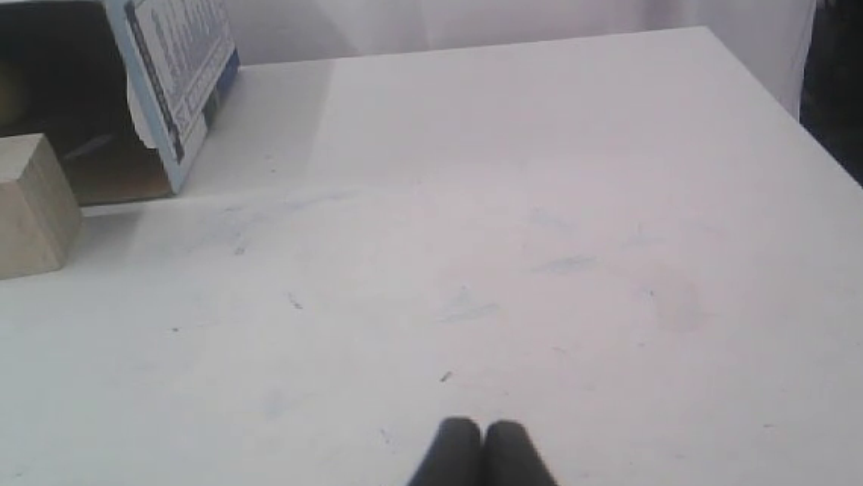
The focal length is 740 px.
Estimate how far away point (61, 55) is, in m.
0.380
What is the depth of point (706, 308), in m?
0.322
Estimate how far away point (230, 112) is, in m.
0.529
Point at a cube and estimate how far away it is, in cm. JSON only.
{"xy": [29, 208], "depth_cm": 35.9}
